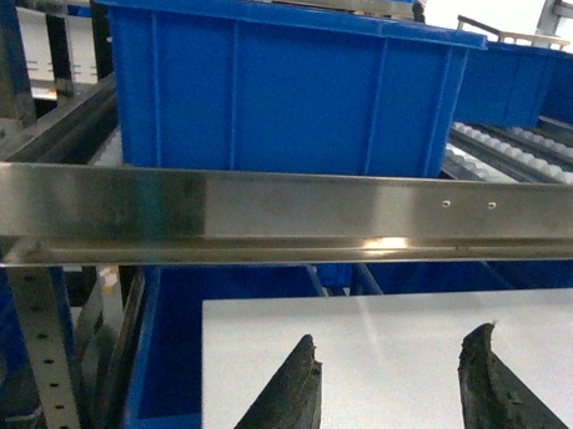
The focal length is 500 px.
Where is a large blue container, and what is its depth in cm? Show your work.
Location: (232, 84)
Edges: (118, 74), (454, 113)
Apparent size = √((454 − 118)² + (113 − 74)²) = 338 px
Physical size ≈ 31.8 cm
Depth = focal length × physical size ÷ apparent size = 500 × 31.8 ÷ 338 = 47.0 cm
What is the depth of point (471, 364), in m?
0.089
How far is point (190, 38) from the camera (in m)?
0.416
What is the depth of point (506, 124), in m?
1.115
